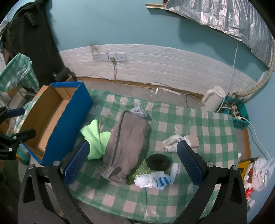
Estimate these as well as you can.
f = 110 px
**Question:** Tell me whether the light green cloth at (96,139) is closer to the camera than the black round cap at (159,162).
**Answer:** No

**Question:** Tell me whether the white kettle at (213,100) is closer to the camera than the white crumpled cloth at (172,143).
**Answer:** No

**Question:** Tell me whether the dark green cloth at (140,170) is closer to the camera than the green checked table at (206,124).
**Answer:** Yes

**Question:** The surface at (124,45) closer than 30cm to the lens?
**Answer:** No

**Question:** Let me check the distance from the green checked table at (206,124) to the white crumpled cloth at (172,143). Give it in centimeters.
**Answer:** 18.4cm

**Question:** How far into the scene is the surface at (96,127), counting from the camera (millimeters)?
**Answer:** 334mm

